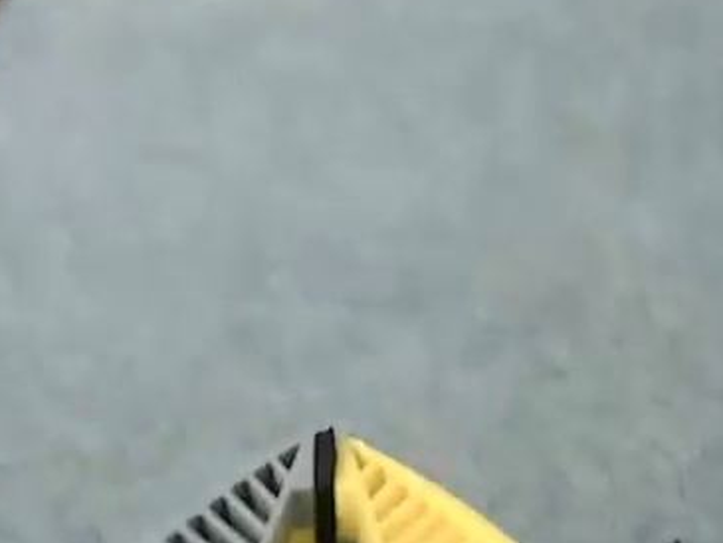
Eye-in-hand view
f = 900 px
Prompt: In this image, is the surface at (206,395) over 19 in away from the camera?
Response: nope

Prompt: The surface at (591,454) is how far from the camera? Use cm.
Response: 31.6 cm

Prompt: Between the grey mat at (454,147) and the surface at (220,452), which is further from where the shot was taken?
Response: the grey mat at (454,147)

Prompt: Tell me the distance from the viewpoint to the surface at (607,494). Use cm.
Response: 30.6 cm

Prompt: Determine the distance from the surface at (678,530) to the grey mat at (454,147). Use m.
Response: 0.200 m

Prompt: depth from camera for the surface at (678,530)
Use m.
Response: 0.294 m

